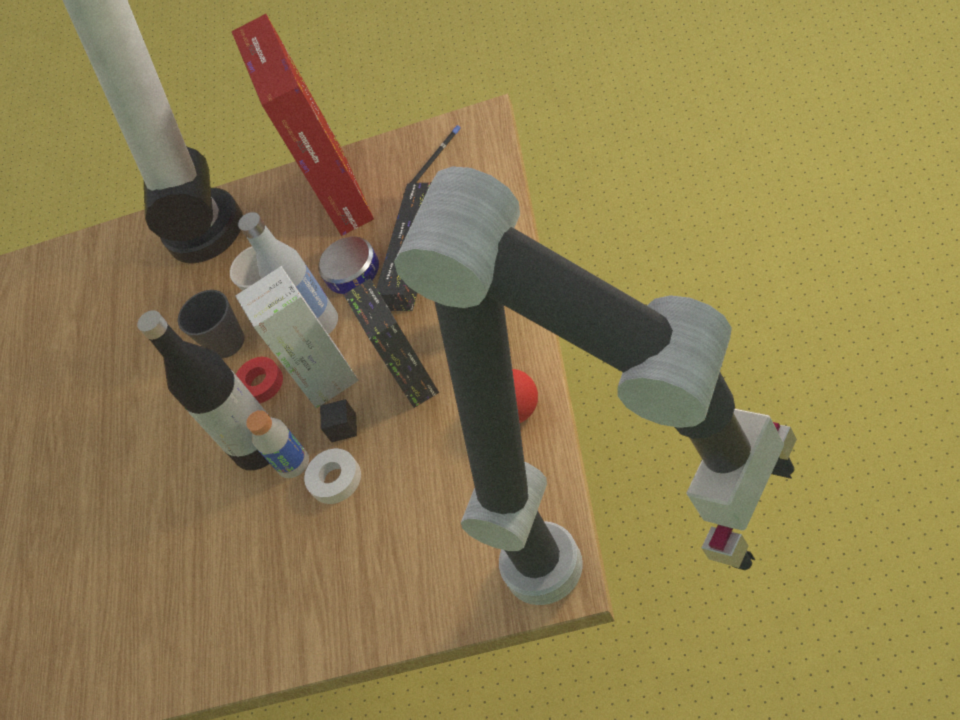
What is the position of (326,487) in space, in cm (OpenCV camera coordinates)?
(-19.8, 16.5, 166.4)

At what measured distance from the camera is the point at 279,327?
64.26 inches

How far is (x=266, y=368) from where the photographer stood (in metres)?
1.81

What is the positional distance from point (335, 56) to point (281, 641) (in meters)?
2.01

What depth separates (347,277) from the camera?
72.31 inches

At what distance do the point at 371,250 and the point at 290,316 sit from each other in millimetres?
263

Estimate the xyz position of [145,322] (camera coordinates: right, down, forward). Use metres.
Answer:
(-0.396, -0.044, 1.524)

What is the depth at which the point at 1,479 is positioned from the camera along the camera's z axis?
6.129 feet

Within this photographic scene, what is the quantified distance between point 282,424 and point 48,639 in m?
0.42

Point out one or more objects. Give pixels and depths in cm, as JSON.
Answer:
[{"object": "can", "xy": [348, 264], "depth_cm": 185.0}]

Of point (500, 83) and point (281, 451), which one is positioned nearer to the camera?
point (281, 451)

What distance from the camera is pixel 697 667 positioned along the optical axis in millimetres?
2099

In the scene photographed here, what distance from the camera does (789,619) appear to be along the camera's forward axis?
6.881 feet

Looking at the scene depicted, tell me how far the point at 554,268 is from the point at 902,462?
4.635ft

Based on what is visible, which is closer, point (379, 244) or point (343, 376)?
point (343, 376)

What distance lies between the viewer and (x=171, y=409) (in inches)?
72.63

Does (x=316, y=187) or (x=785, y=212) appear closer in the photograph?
(x=316, y=187)

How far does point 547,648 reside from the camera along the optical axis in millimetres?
2195
